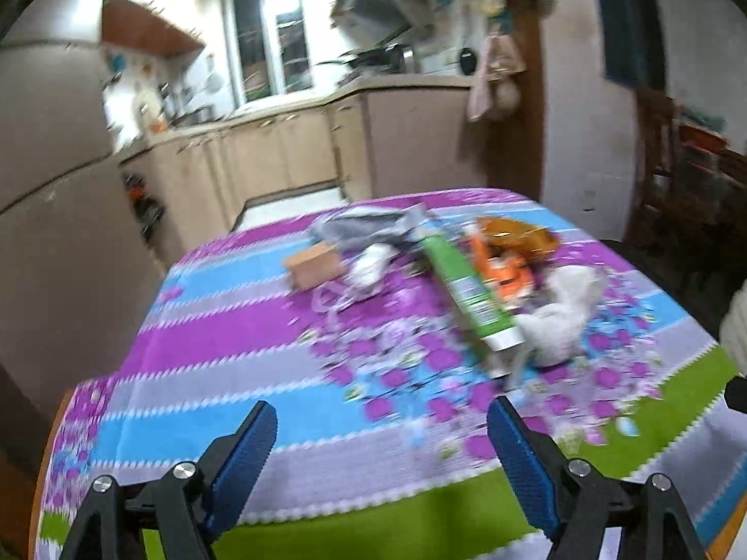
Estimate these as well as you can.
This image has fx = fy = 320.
| the small brown box @ (315, 265) depth (centimeters) | 29.6 |
| the small brown box @ (315, 265) physical width (centimeters) | 5.0 |
